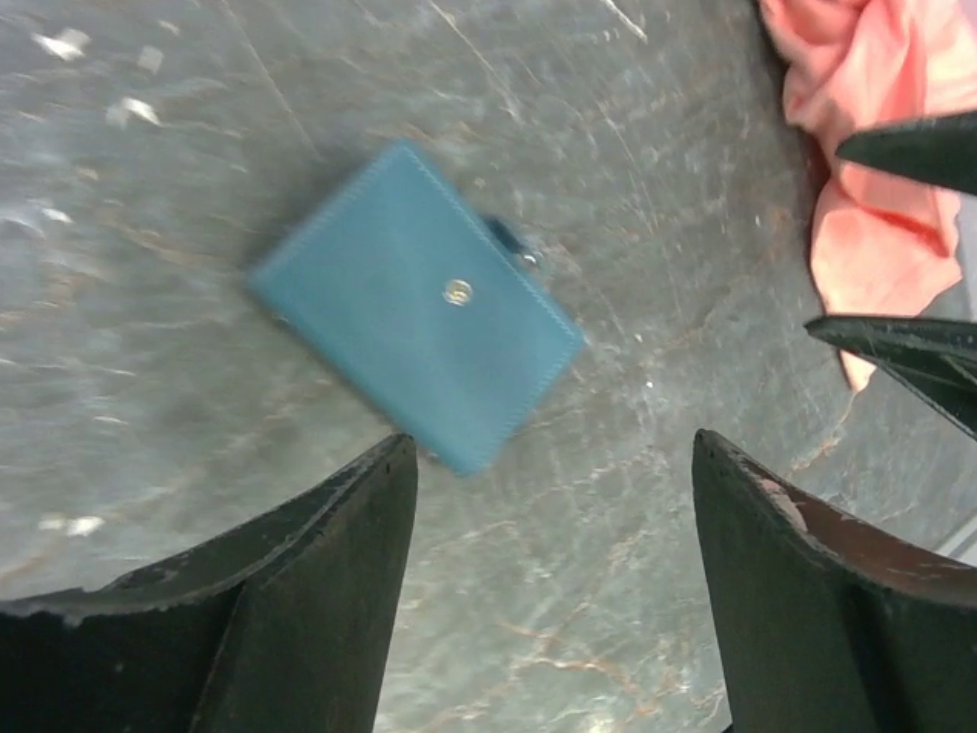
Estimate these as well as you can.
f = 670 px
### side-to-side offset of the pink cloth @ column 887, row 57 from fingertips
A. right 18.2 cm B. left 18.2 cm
A

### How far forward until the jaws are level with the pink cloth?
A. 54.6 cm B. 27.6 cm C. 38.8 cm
B

